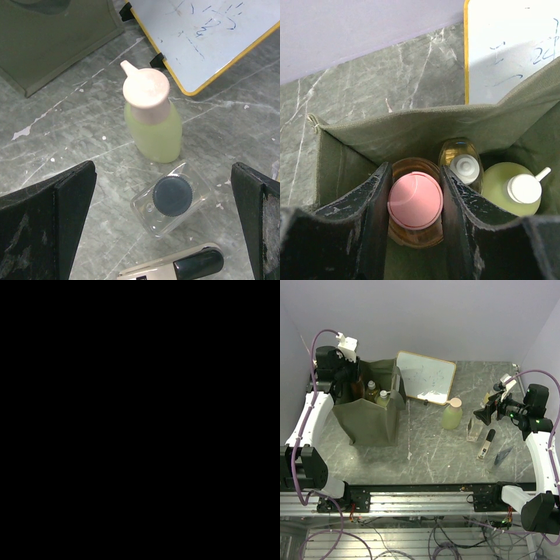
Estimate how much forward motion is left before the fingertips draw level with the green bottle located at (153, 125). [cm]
9.9 cm along the approach axis.
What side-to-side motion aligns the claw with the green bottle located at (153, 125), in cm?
Around 1.9 cm left.
